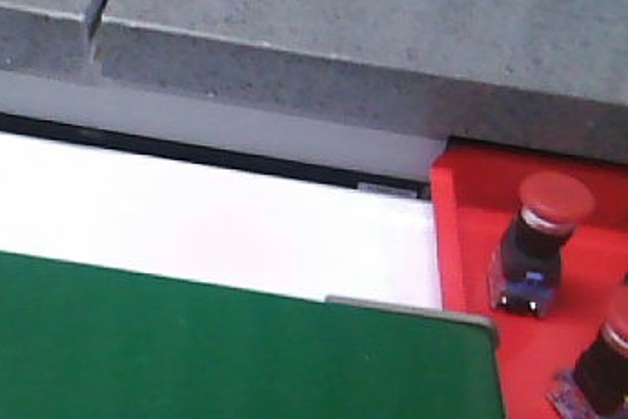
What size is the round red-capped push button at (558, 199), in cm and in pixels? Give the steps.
Actual span ≈ 3.6 cm
Endpoints: (522, 181), (589, 214)
Apparent span = √((589 - 522)² + (214 - 181)²) = 75 px
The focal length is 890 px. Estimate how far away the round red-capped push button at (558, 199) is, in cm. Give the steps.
Depth = focal length · actual span / apparent span = 890 · 3.6 / 75 = 42.7 cm
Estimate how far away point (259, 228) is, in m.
0.54
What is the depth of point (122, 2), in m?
0.53
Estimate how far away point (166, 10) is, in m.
0.53
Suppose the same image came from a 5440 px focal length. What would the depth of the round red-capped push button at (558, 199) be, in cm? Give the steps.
Depth = focal length · actual span / apparent span = 5440 · 3.6 / 75 = 261.1 cm
